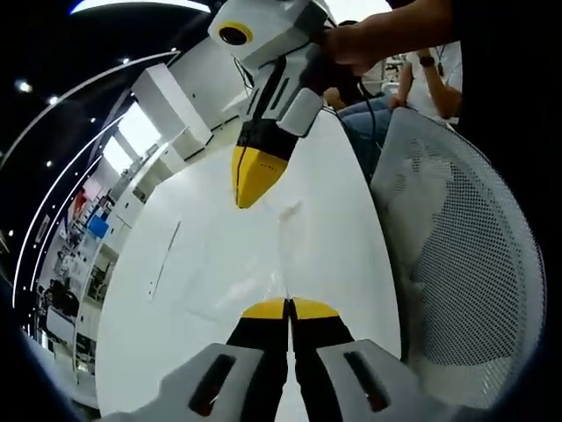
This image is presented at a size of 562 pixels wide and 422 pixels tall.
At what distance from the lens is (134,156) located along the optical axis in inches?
151.11

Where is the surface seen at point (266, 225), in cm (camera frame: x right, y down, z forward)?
(-4.0, 3.1, 39.1)

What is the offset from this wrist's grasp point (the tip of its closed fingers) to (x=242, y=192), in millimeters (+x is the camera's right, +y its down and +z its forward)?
(-29, -64, 11)

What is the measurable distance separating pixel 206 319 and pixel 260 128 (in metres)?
0.35

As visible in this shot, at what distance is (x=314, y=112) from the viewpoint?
0.11m

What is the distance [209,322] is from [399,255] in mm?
358

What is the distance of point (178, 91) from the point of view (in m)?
2.91

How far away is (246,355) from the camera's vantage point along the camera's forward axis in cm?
5.1

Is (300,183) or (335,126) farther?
(335,126)

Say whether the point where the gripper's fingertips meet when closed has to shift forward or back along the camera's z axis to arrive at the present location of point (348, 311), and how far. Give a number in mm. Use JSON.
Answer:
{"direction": "forward", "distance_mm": 96}

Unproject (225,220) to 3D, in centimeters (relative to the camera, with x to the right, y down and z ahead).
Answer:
(-15.6, 2.4, 46.3)

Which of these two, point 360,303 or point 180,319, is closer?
point 360,303

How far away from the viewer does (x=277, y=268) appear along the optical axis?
1.029ft

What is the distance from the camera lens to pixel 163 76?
2488 millimetres

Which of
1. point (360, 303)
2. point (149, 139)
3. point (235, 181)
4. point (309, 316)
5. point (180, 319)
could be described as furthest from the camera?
point (149, 139)

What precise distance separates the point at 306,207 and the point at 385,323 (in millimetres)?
262

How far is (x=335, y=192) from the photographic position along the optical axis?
369mm

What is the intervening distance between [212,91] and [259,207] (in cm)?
459.9

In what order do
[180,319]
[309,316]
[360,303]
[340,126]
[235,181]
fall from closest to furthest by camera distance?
[309,316] < [235,181] < [360,303] < [180,319] < [340,126]

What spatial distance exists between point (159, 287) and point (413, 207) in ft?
2.04

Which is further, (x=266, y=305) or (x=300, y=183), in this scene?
(x=300, y=183)

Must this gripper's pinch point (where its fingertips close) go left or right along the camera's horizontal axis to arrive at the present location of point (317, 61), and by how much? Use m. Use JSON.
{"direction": "right", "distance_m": 0.024}

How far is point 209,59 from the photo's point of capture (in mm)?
2909

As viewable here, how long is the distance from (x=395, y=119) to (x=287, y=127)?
23.3cm

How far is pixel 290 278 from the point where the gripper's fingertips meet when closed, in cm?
17.8

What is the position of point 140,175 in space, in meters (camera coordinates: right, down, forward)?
(-2.232, -0.547, 2.189)

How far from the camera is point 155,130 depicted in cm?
332.8
